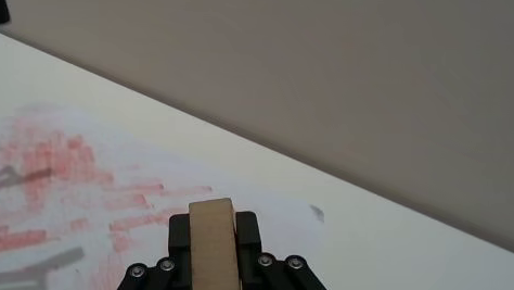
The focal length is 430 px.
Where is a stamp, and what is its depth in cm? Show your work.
Location: (214, 280)
Edges: (191, 257), (235, 255)
Apparent size = sqrt((235 - 191)**2 + (257 - 255)**2) = 44 px
True size ~ 1.6 cm
Distance = focal length * true size / apparent size = 430 * 1.6 / 44 = 15.6 cm
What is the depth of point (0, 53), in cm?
46.4
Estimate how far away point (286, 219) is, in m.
0.311
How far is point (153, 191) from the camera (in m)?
0.327
